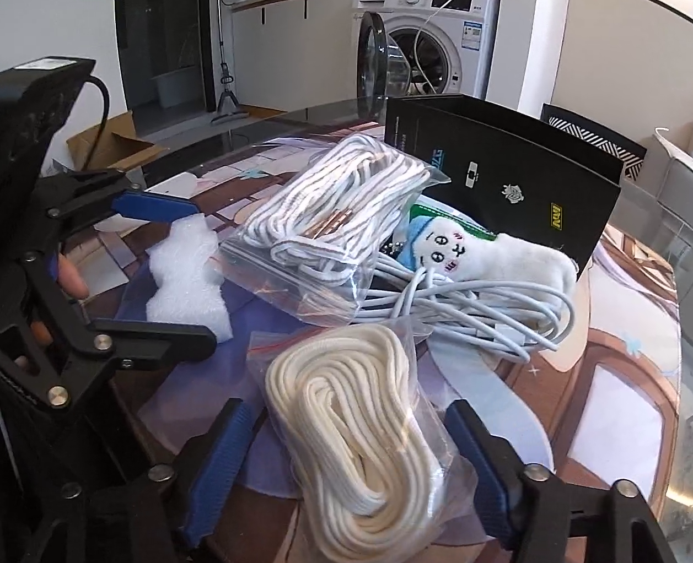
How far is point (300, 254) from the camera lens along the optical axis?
152mm

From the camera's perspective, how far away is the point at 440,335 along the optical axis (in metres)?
0.155

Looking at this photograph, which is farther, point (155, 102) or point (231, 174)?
point (155, 102)

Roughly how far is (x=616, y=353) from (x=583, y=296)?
4.8cm

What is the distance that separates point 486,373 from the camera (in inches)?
5.49

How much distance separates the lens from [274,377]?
0.380 feet

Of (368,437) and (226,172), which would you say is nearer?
(368,437)

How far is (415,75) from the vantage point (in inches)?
45.13

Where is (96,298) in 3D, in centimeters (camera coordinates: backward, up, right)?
(-17.3, -0.6, -15.9)

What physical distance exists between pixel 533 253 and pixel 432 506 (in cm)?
11.9

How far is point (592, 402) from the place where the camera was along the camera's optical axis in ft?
0.409

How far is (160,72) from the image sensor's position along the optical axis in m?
2.575

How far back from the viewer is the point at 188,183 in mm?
288

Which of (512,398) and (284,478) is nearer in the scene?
(284,478)

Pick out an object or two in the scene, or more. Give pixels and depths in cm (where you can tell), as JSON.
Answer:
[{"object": "black open box", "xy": [503, 182], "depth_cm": 18.6}, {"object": "grey cable", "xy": [470, 303]}, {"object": "white plush toy", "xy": [487, 262], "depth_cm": 14.8}]

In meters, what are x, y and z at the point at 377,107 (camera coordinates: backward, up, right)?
(-0.533, 0.306, 0.052)

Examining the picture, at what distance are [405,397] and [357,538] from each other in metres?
0.047

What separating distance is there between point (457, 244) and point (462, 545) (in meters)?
0.129
